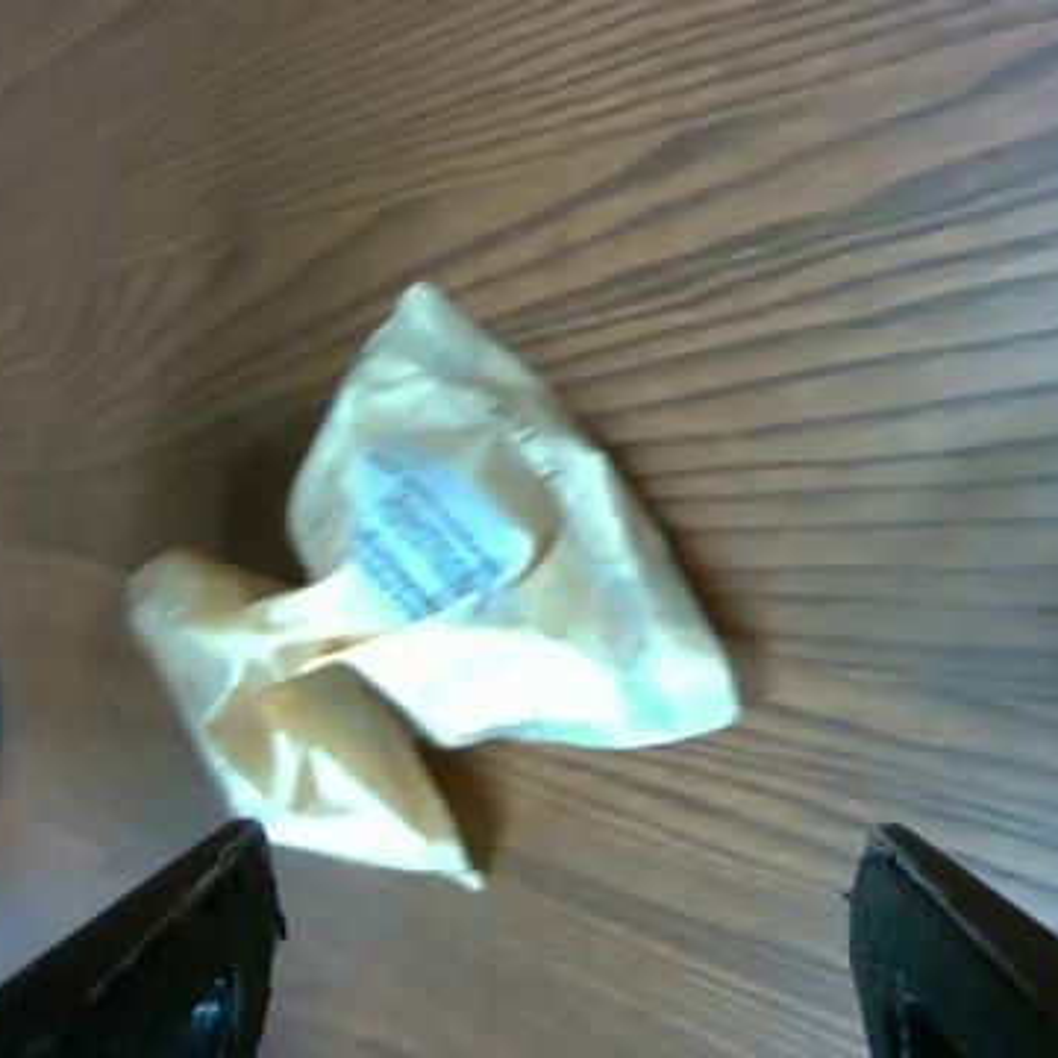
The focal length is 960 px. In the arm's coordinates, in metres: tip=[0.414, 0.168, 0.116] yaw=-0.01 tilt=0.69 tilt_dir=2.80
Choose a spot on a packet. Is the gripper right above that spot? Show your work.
Packet: at (492, 606)
Where the gripper would land: (947, 593)
Offset right in the image ≈ -0.084 m
Offset up in the image ≈ -0.009 m
Image right, in the arm's axes = (cos(yaw), sin(yaw)) = (cos(-0.01), sin(-0.01)) = (1.000, -0.010)
Image up, in the arm's axes = (-sin(yaw), cos(yaw)) = (0.010, 1.000)
Move = offset right × image right + offset up × image up = -0.084 × (1.000, -0.010) + (-0.009) × (0.010, 1.000) = (-0.084, -0.008) m
New position = tip + move = (0.414, 0.168) + (-0.084, -0.008) = (0.330, 0.160) m
Distance to move = √((-0.084)² + (-0.008)²) = 0.084 m
Lined up (within 0.02 m)? 0.084 ≥ 0.02, so no
